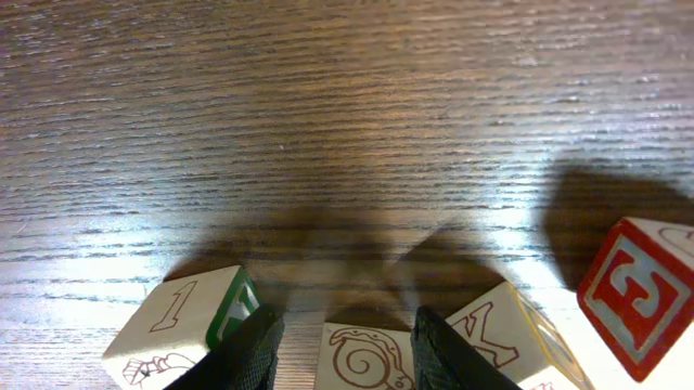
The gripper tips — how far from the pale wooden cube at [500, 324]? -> About 1.7 inches
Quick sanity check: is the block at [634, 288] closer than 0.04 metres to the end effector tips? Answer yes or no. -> No
